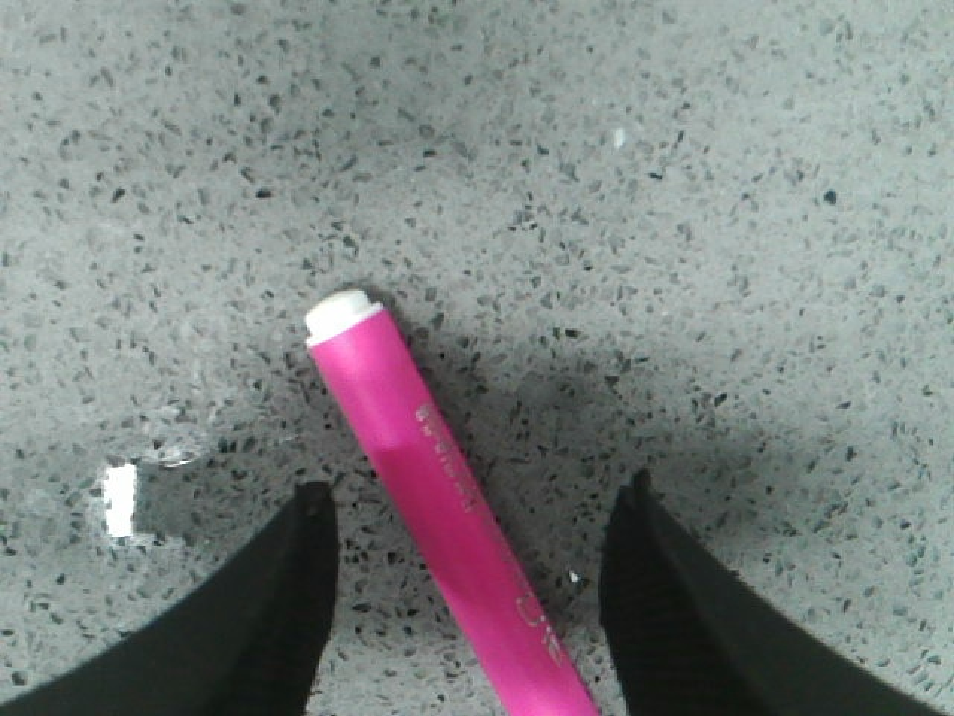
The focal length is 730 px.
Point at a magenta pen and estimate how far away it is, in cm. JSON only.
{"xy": [355, 343], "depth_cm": 12.7}
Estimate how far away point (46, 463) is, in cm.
13.4
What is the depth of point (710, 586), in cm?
8.5
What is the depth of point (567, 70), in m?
0.143
